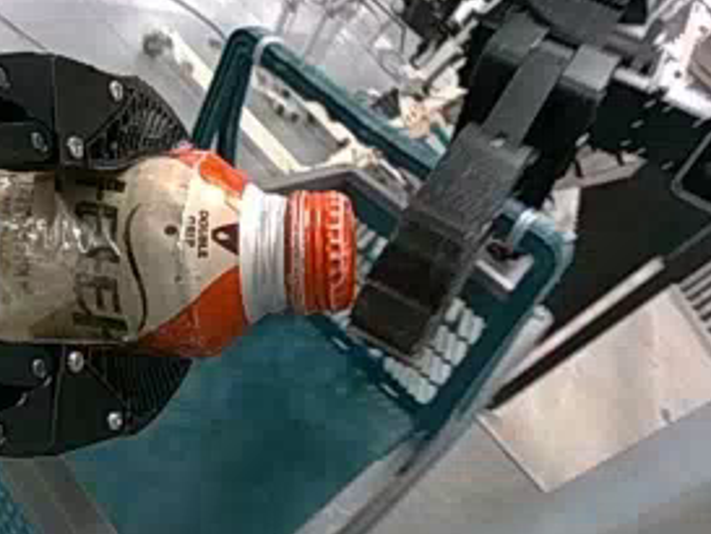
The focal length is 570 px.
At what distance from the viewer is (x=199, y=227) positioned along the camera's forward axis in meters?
0.13

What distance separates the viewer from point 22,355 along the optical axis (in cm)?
11.8

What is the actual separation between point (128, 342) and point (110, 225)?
30 mm

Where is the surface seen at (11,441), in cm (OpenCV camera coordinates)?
(-7.1, 3.6, 11.9)

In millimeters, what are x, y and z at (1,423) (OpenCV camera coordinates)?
(-72, 32, 116)

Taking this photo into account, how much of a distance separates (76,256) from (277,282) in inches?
1.91

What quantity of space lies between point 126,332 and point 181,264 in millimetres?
23

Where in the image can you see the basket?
(222,475)

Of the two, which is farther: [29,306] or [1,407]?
[29,306]

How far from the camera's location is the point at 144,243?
134mm

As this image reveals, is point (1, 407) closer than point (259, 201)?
Yes

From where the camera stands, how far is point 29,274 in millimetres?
138

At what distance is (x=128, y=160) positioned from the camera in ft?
0.46

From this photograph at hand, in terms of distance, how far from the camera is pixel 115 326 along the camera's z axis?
14.0cm

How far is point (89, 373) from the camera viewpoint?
0.14 meters

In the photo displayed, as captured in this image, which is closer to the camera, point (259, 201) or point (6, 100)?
point (6, 100)

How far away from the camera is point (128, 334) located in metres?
0.14
